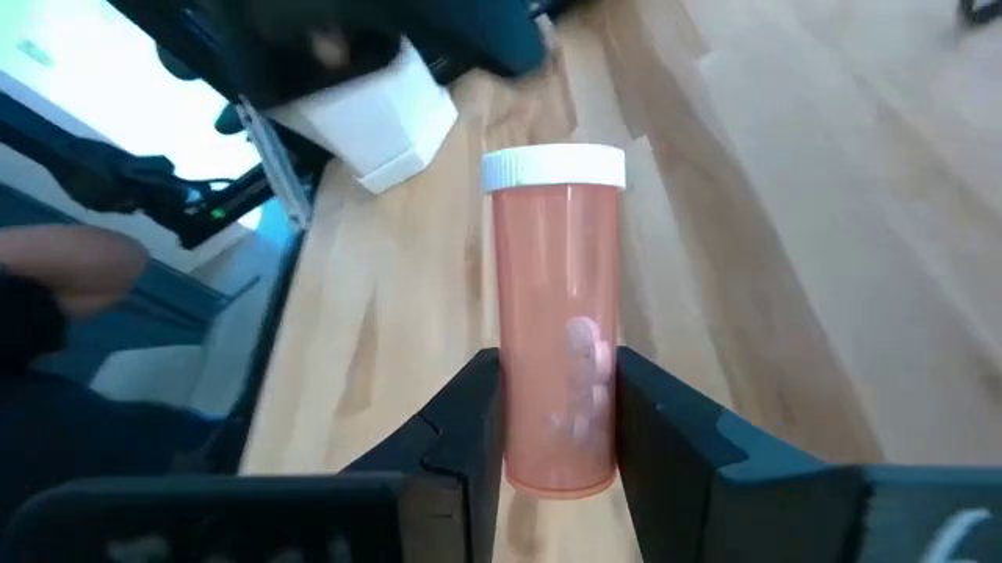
### The length of the pink bottle is what?
(a) 62 millimetres
(b) 32 millimetres
a

### What would you say the width of the pink bottle is?
(a) 45 millimetres
(b) 22 millimetres
b

### What's the distance to the pink bottle from the camera position?
(a) 47 millimetres
(b) 13 millimetres
(c) 87 millimetres
(d) 25 millimetres
c

